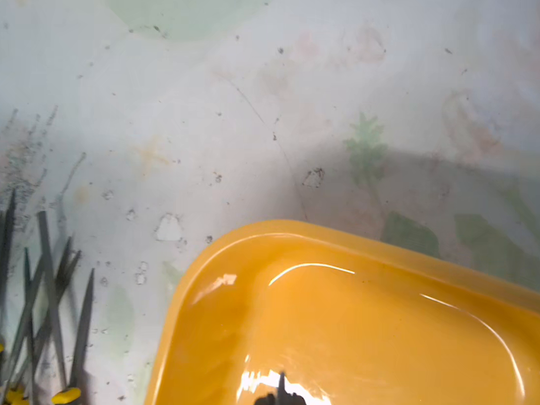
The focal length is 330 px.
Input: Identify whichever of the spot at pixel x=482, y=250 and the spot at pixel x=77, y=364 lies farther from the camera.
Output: spot at pixel x=77, y=364
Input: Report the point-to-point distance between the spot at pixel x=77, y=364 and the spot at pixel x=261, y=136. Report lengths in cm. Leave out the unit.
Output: 19.9
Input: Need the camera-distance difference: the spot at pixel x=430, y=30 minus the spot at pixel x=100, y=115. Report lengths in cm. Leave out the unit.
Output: -7.1
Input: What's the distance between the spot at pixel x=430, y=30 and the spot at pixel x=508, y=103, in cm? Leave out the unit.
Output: 5.1
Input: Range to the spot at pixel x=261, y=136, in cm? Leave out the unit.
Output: 20.2
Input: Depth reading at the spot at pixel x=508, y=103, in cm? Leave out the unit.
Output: 16.1
